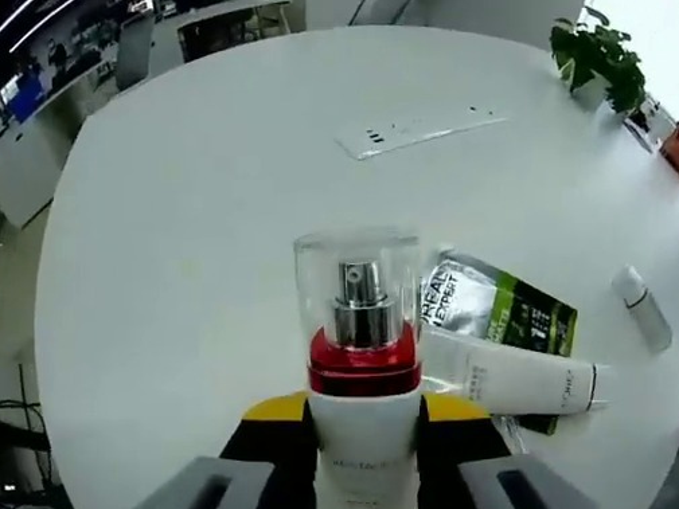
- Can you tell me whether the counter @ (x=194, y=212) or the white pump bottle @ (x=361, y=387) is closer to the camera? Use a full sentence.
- Looking at the counter @ (x=194, y=212) and the white pump bottle @ (x=361, y=387), the camera sits closer to the white pump bottle.
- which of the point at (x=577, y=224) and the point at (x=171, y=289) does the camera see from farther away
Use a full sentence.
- Looking at the point at (x=577, y=224) and the point at (x=171, y=289), the one further back is the point at (x=577, y=224).
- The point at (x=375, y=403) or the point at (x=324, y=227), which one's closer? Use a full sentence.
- Between the point at (x=324, y=227) and the point at (x=375, y=403), the lens is nearest to the point at (x=375, y=403).
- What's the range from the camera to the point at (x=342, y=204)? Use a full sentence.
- The point at (x=342, y=204) lies at roughly 10.2 inches from the camera.
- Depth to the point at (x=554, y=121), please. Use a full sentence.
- The photo places the point at (x=554, y=121) at a depth of 16.0 inches.
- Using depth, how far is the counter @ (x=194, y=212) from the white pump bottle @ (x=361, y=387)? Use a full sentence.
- The estimated distance from the white pump bottle @ (x=361, y=387) to the counter @ (x=194, y=212) is 9.8 inches.
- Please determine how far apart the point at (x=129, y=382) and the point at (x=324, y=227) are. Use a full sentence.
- The Euclidean distance from the point at (x=129, y=382) to the point at (x=324, y=227) measures 8.6 inches.
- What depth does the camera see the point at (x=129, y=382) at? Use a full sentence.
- The depth of the point at (x=129, y=382) is 6.6 inches.
